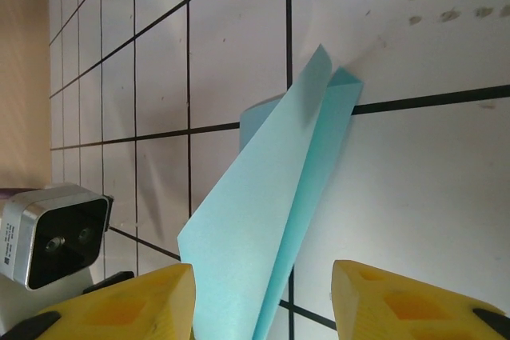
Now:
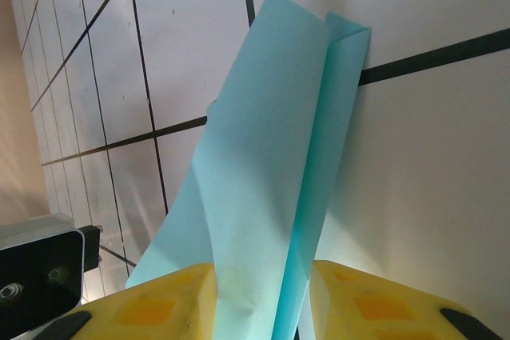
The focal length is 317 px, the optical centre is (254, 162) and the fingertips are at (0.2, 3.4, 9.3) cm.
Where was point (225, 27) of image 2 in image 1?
[266, 61]
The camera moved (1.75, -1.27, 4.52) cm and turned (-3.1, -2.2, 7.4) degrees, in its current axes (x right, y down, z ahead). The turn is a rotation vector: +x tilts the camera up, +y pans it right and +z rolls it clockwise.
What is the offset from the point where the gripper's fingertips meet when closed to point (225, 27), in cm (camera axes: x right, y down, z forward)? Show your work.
Same point in image 1: (266, 61)
Lens distortion: small
Without the rotation = (266, 61) rotated by (3.1, 2.2, -7.4) degrees = (264, 40)
Parallax in x = 264 - 225 = 39 px
Pixels from centre = 264 - 254 = 10 px
Depth = (focal length * move right - pixels from centre * move ahead) / parallax = (317 * 1.75 - 10 * 4.52) / 39 = (554.75 - 45.2) / 39 = 509.55 / 39 = 13.1 cm
Right of the camera = (x - centre x) * depth / focal length = (225 - 254) * 13.1 / 317 = -1.2 cm
Down from the camera = (y - centre y) * depth / focal length = (27 - 162) * 13.1 / 317 = -5.6 cm
From the fingertips = (right, down, depth) - fingertips = (-1.2, -5.6, 13.1) - (0.2, 3.4, 9.3) = (-1.4, -9.0, 3.8) cm
Between the fingers? no
